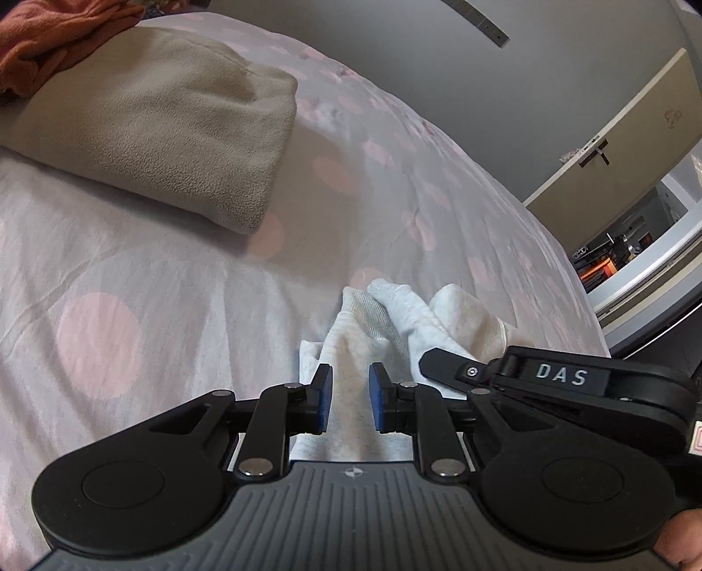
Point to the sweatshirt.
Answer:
[395, 316]

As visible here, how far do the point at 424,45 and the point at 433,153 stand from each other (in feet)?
3.531

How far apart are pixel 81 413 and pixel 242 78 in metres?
0.386

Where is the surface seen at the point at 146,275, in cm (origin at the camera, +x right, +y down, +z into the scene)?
(-15.4, -1.4, 21.2)

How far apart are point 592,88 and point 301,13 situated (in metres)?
1.695

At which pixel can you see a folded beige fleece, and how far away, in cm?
(154,123), 21.7 cm

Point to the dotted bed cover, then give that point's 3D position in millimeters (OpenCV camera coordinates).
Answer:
(132, 306), at (-155, 9, 194)

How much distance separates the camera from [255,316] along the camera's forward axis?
9.88 inches

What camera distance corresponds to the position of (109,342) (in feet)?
0.563

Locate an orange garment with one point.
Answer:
(52, 36)

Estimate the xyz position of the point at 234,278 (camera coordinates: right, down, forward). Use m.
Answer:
(-0.097, -0.013, 0.257)

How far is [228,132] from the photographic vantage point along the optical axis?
0.872 feet

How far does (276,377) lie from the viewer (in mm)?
233

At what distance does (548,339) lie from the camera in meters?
0.573

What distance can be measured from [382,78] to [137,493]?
73.46 inches

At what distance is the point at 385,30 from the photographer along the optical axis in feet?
4.183

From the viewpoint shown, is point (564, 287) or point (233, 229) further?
point (564, 287)

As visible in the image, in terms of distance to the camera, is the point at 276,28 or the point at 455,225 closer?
the point at 455,225

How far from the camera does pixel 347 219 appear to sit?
0.389 meters

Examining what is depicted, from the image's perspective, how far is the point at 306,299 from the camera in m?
0.289

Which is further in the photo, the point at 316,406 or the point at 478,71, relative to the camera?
the point at 478,71

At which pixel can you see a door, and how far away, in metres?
[614,145], 1.357 metres
